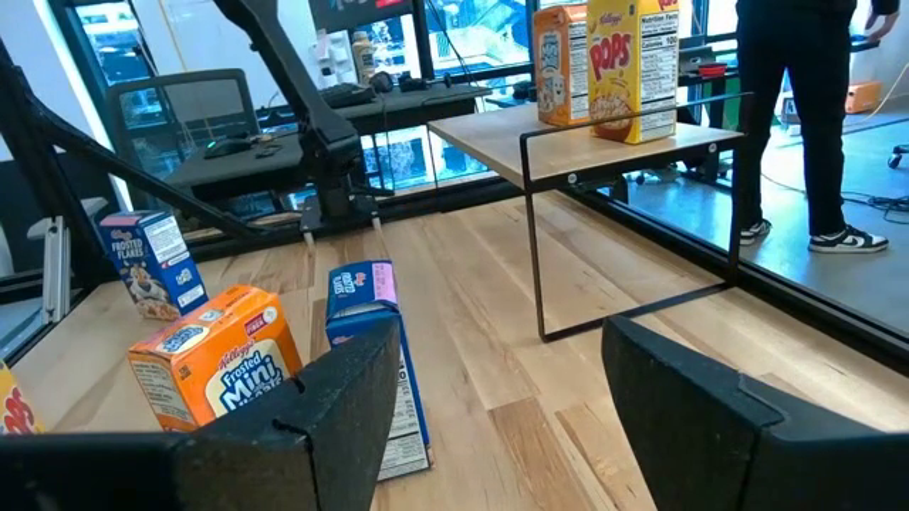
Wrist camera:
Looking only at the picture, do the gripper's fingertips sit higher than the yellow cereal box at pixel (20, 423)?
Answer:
yes
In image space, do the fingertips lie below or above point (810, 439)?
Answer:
above
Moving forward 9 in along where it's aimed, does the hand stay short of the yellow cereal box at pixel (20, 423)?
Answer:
no
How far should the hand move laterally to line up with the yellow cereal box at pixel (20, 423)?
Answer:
left 277 mm
